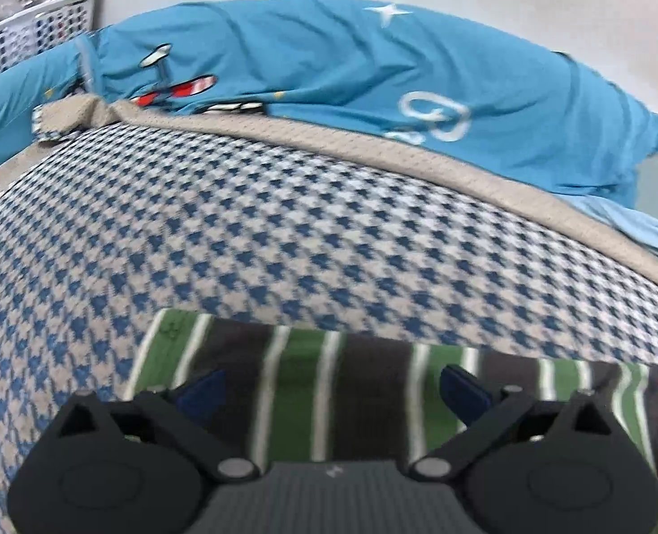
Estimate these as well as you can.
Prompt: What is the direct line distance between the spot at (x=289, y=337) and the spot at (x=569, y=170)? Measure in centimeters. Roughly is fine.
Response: Approx. 32 centimeters.

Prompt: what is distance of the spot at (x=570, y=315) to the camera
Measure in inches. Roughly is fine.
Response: Approx. 8 inches.

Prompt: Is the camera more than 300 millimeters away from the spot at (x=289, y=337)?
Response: Nope.

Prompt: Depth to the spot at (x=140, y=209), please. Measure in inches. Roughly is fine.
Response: Approx. 10 inches.

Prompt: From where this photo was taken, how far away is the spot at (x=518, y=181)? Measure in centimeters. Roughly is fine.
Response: Approx. 29 centimeters.

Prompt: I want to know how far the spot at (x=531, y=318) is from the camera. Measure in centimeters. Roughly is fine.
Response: Approx. 20 centimeters.

